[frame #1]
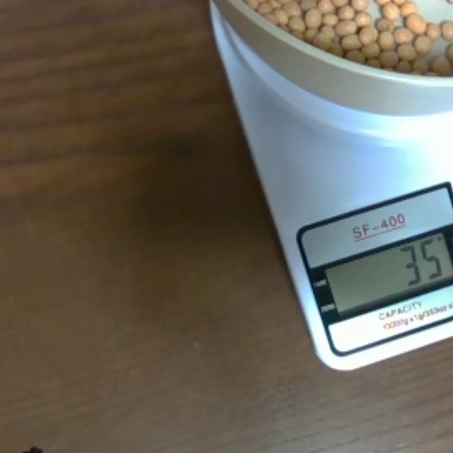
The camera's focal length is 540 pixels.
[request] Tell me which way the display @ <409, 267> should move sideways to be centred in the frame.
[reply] left
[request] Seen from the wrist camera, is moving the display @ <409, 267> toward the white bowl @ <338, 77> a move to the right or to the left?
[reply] left
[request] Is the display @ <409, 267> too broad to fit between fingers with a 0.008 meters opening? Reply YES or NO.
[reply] YES
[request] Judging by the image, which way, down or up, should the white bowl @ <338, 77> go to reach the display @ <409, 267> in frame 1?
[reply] down
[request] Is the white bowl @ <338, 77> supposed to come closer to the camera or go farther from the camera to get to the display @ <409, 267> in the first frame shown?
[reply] farther
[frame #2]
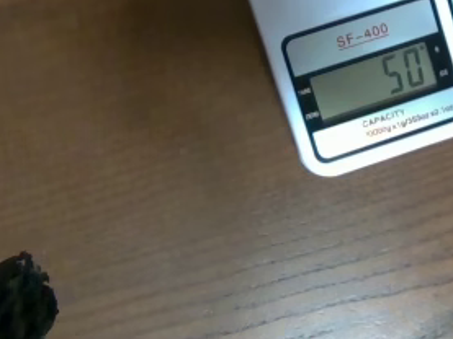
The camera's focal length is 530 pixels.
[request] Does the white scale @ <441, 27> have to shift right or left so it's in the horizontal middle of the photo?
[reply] left
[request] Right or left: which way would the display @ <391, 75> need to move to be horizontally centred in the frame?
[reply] left
